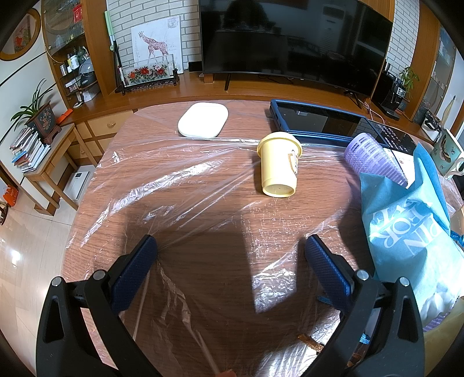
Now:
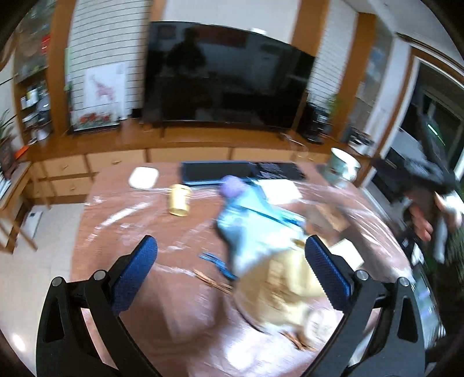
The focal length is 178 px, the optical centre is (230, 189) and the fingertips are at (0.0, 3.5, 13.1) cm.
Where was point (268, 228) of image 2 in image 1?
[447, 255]
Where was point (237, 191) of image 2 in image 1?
[380, 164]
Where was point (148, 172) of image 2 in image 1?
[212, 111]
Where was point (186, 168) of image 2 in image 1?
[278, 109]
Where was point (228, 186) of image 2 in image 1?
[366, 151]
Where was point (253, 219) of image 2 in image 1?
[433, 234]
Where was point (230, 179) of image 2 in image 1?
[365, 138]
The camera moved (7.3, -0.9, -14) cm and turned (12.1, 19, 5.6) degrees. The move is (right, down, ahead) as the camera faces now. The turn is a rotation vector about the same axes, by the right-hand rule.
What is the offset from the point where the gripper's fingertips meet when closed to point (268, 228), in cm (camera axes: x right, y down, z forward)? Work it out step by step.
In image 1: (447, 255)
Lens distortion: too large to triangulate
Depth by eye ≈ 21.0 cm
Right of the camera ≈ 4.6 cm
Down from the camera ≈ 4.7 cm
Offset = (right, down, depth) − fingertips = (4.6, 4.7, 21.0) − (0.0, 3.5, 13.1) = (4.6, 1.2, 7.9) cm
Between the fingers? no
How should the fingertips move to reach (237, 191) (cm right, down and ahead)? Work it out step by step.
In image 1: (380, 164)
Lens distortion: too large to triangulate
Depth by eye ≈ 29.7 cm
Right of the camera = (x − centre x) × depth / focal length = (237 − 230) × 29.7 / 178 = 1.2 cm
Down from the camera = (y − centre y) × depth / focal length = (191 − 189) × 29.7 / 178 = 0.3 cm
Offset = (right, down, depth) − fingertips = (1.2, 0.3, 29.7) − (0.0, 3.5, 13.1) = (1.2, -3.2, 16.6) cm
Between the fingers? no
